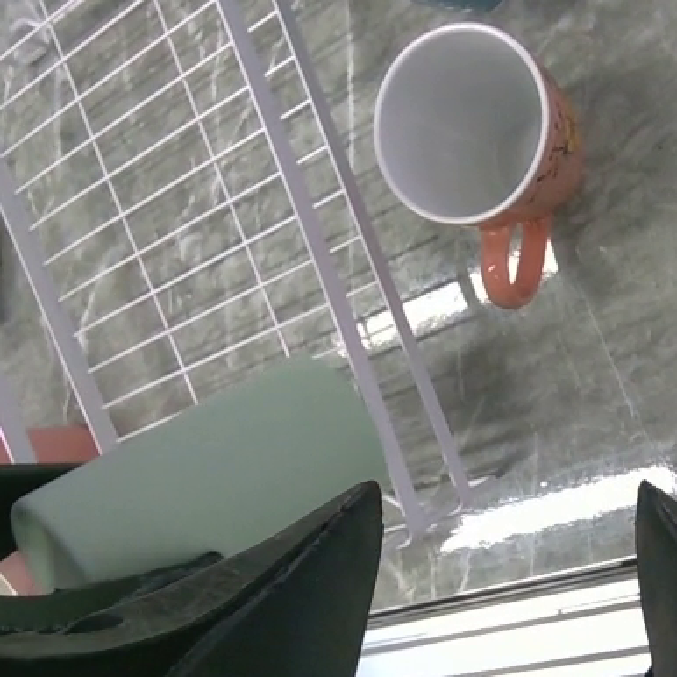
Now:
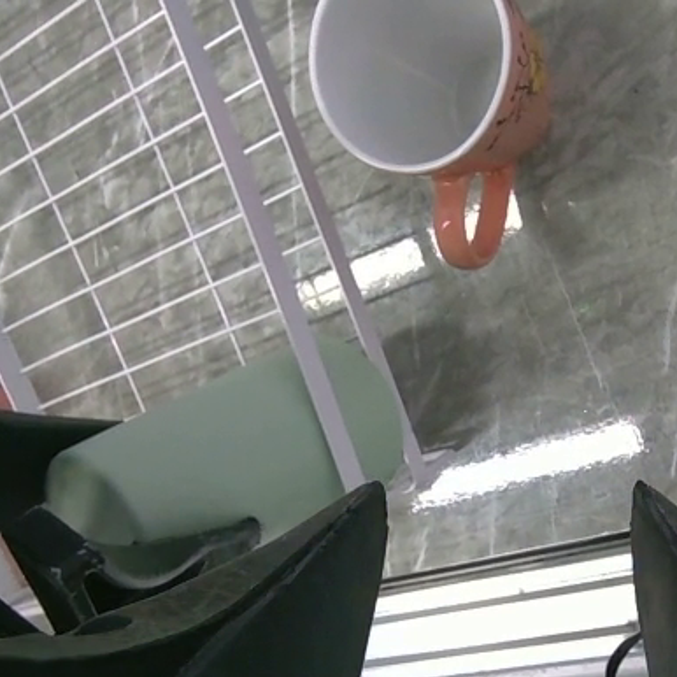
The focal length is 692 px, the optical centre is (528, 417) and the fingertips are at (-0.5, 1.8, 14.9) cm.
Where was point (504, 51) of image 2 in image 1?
[543, 119]
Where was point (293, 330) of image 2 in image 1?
[356, 364]
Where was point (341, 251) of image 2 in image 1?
[395, 293]
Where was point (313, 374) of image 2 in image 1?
[374, 405]
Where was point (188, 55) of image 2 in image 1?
[267, 124]
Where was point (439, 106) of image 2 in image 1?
[483, 166]
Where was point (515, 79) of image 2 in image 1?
[552, 142]
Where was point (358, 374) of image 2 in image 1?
[410, 405]
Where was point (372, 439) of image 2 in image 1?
[424, 464]
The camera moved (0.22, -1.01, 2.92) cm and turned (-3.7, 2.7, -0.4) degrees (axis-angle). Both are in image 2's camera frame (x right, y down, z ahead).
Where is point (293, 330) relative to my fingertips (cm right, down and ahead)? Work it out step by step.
Same point in image 1: (356, 364)
Lens distortion: small
Without the rotation = (356, 364) rotated by (3.7, -2.7, 0.4) degrees = (320, 316)
Shift in x = 320 - 293 = 27 px
Pixels from centre = 320 - 528 = -208 px
Depth = (focal length * move right - pixels from centre * move ahead) / shift = (692 * 0.22 - (-208) * 2.92) / 27 = (152.24 - (-607.36)) / 27 = 759.6 / 27 = 28.1 cm
Right of the camera = (x - centre x) * depth / focal length = (293 - 528) * 28.1 / 692 = -9.5 cm
Down from the camera = (y - centre y) * depth / focal length = (330 - 417) * 28.1 / 692 = -3.5 cm
Offset = (right, down, depth) - fingertips = (-9.5, -3.5, 28.1) - (-0.5, 1.8, 14.9) = (-9.0, -5.3, 13.2) cm
Would closing now pinch that exact spot? no
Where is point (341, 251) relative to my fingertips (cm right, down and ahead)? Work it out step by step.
Same point in image 1: (395, 293)
Lens distortion: small
Without the rotation = (395, 293) rotated by (3.7, -2.7, 0.4) degrees = (360, 244)
Shift in x = 360 - 341 = 19 px
Pixels from centre = 360 - 528 = -168 px
Depth = (focal length * move right - pixels from centre * move ahead) / shift = (692 * 0.22 - (-168) * 2.92) / 19 = (152.24 - (-490.56)) / 19 = 642.8 / 19 = 33.8 cm
Right of the camera = (x - centre x) * depth / focal length = (341 - 528) * 33.8 / 692 = -9.1 cm
Down from the camera = (y - centre y) * depth / focal length = (251 - 417) * 33.8 / 692 = -8.1 cm
Offset = (right, down, depth) - fingertips = (-9.1, -8.1, 33.8) - (-0.5, 1.8, 14.9) = (-8.6, -9.9, 18.9) cm
Would closing now pinch that exact spot? no
